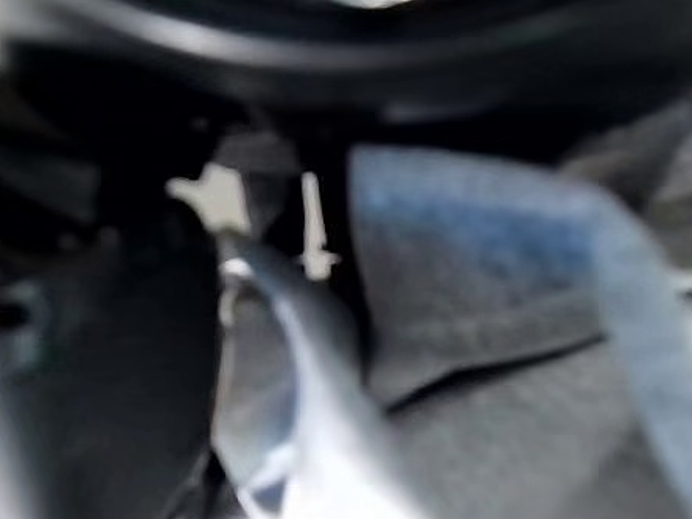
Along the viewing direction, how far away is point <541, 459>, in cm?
6.3 centimetres
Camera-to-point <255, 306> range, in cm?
7.4 centimetres
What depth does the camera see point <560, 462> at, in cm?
6.3 centimetres
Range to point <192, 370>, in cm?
6.9 centimetres
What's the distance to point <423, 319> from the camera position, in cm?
6.5 centimetres
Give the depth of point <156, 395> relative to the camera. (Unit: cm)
6.4 centimetres
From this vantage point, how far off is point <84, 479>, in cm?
5.7 centimetres
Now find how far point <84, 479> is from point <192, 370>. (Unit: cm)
1.7 centimetres
